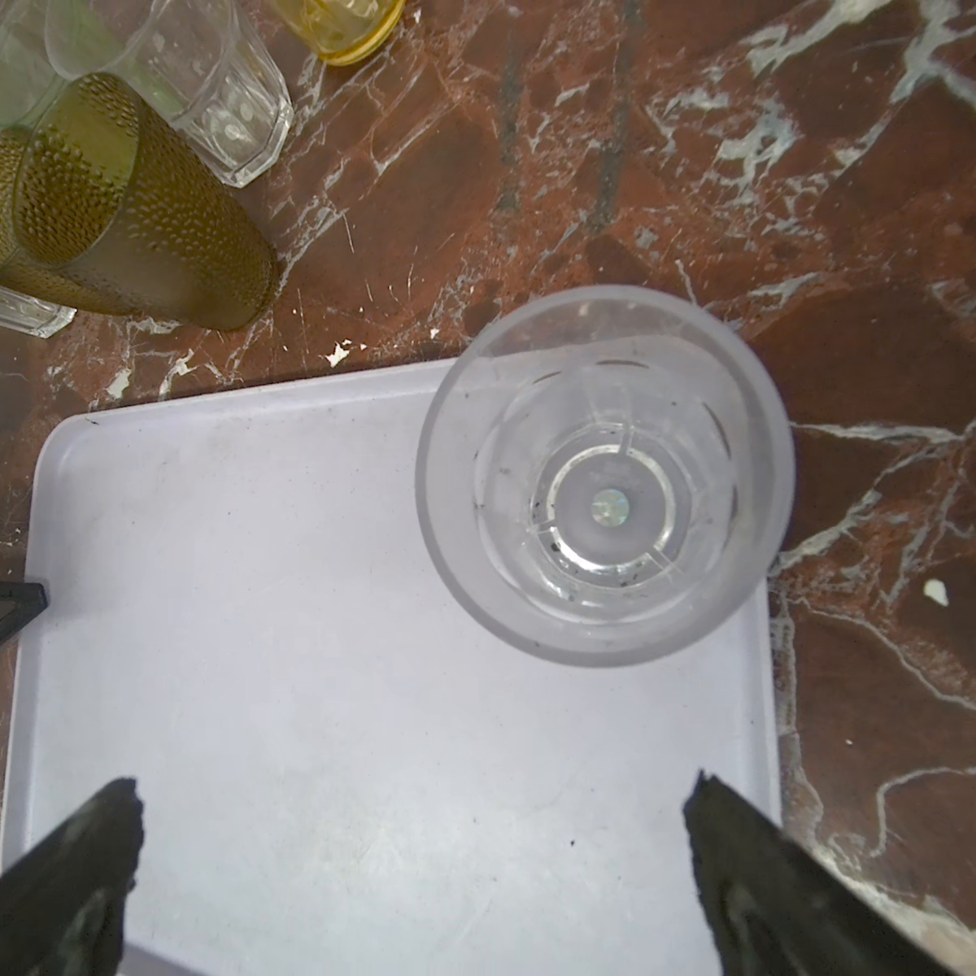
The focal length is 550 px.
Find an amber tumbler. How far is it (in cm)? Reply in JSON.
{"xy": [132, 221], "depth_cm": 21.2}
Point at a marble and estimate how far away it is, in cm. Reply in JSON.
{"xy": [913, 185], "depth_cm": 18.5}
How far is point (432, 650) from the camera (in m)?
0.233
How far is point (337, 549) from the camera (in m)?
0.257
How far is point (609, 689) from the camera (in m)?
0.204
